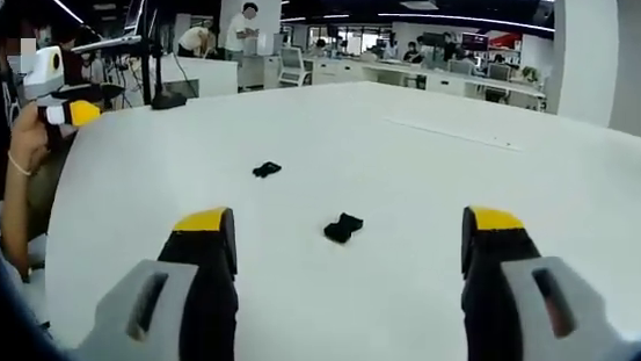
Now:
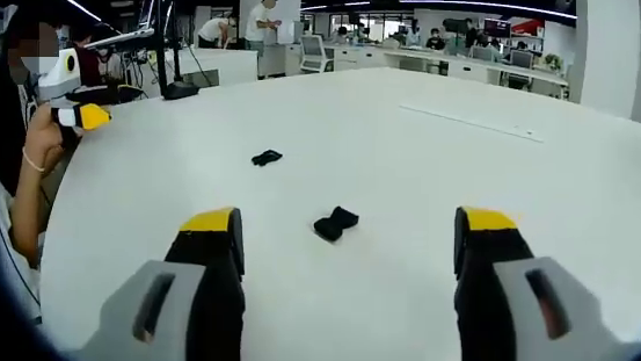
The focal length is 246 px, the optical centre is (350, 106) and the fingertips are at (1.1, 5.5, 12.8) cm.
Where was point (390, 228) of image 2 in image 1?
[392, 233]
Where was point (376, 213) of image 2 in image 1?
[376, 218]
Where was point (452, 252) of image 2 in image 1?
[460, 251]
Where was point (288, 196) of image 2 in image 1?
[292, 205]
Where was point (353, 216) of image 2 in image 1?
[357, 221]
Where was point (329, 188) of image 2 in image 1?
[331, 197]
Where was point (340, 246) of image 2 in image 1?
[349, 248]
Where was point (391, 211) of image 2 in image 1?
[390, 217]
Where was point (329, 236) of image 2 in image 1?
[339, 239]
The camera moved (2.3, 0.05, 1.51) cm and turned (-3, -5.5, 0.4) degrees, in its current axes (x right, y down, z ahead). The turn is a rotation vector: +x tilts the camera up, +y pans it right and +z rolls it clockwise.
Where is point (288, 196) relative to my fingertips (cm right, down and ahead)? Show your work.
In image 1: (292, 205)
Lens distortion: small
Without the rotation = (292, 205) rotated by (3, 5.5, -0.4) degrees = (318, 189)
Parallax in x = 318 - 288 = 30 px
Pixels from centre = 318 - 350 = -32 px
Depth = (focal length * move right - pixels from centre * move ahead) / parallax = (246 * 2.3 - (-32) * 1.51) / 30 = (565.8 - (-48.32)) / 30 = 614.12 / 30 = 20.5 cm
Right of the camera: about -5.6 cm
Down from the camera: about 8.1 cm
Offset = (right, down, depth) - fingertips = (-5.6, 8.1, 20.5) - (1.1, 5.5, 12.8) = (-6.7, 2.6, 7.7) cm
Would the fingertips close on that exact spot? no
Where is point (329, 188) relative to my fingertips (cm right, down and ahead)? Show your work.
In image 1: (331, 197)
Lens distortion: small
Without the rotation = (331, 197) rotated by (3, 5.5, -0.4) degrees = (355, 182)
Parallax in x = 355 - 329 = 26 px
Pixels from centre = 355 - 350 = 5 px
Depth = (focal length * move right - pixels from centre * move ahead) / parallax = (246 * 2.3 - 5 * 1.51) / 26 = (565.8 - 7.55) / 26 = 558.25 / 26 = 21.5 cm
Right of the camera: about -1.9 cm
Down from the camera: about 7.5 cm
Offset = (right, down, depth) - fingertips = (-1.9, 7.5, 21.5) - (1.1, 5.5, 12.8) = (-3.0, 2.0, 8.7) cm
Would the fingertips close on that exact spot? no
